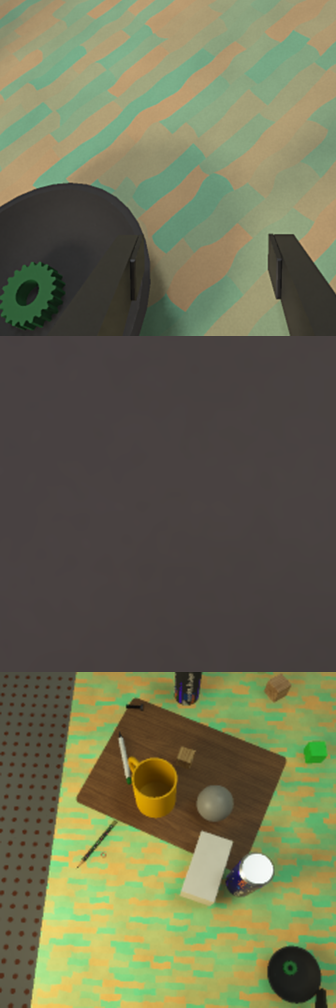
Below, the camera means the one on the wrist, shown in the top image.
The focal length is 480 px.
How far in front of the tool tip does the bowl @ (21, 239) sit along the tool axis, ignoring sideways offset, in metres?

Roughly 0.043 m

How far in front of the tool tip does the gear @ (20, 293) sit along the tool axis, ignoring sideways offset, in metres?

Roughly 0.027 m

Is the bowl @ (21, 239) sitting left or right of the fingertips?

Left

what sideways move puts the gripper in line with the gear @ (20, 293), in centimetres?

Left: 7.1 cm

